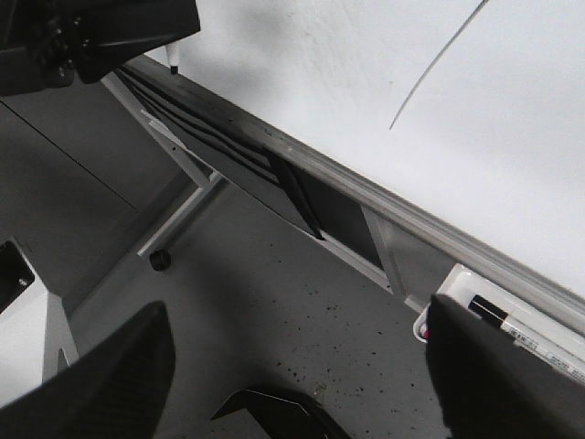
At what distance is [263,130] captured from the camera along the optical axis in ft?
1.240

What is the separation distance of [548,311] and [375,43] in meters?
0.189

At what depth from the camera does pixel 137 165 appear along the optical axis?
125.1cm

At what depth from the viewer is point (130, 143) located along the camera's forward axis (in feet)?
3.912

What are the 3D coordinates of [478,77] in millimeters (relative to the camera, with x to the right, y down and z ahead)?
(100, -73, 248)

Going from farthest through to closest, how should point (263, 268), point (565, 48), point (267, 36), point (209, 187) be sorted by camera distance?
1. point (209, 187)
2. point (263, 268)
3. point (267, 36)
4. point (565, 48)

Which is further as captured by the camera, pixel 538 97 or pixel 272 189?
pixel 272 189

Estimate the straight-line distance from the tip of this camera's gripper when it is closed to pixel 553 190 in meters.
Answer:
0.185

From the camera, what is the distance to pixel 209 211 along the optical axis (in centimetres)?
146.6

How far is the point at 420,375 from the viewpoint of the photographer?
103.8 cm

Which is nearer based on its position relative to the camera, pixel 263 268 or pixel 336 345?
pixel 336 345

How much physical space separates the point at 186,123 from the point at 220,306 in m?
0.735

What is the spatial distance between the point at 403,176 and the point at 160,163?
110.7 cm

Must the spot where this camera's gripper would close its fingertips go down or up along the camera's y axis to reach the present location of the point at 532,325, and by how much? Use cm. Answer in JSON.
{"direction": "down", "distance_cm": 6.6}

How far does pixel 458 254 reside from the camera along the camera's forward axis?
280 millimetres

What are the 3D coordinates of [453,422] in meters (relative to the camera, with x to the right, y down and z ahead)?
(0.034, 0.046, 0.098)

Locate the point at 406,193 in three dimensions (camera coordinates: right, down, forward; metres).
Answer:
(0.074, -0.011, 0.300)

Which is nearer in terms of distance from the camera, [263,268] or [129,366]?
[129,366]

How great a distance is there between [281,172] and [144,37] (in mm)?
351

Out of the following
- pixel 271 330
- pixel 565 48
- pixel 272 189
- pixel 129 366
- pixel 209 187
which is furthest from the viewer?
pixel 209 187

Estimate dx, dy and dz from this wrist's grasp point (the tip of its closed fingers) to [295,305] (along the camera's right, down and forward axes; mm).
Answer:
(-2, 228, 1106)

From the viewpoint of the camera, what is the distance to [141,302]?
1382 mm

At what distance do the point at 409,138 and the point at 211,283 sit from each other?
44.59 inches

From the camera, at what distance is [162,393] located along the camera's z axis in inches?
4.21

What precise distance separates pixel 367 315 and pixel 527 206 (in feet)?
3.078

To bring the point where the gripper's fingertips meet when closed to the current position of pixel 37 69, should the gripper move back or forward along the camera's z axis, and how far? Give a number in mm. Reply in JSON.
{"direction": "forward", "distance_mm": 87}

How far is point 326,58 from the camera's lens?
31.5cm
